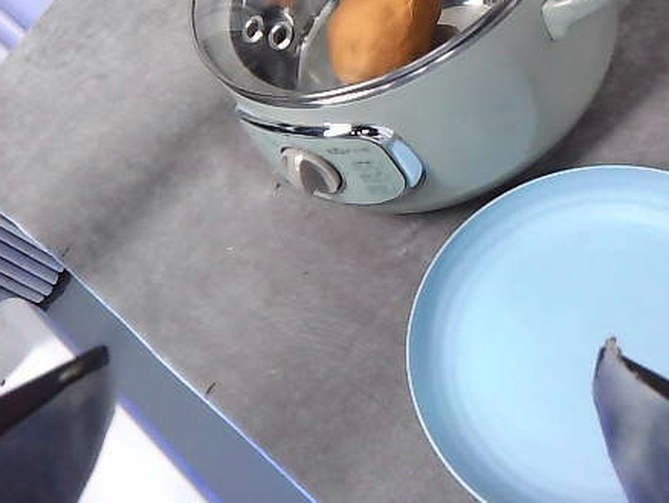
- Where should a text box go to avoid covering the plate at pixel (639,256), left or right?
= left
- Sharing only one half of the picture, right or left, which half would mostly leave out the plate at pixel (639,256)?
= left
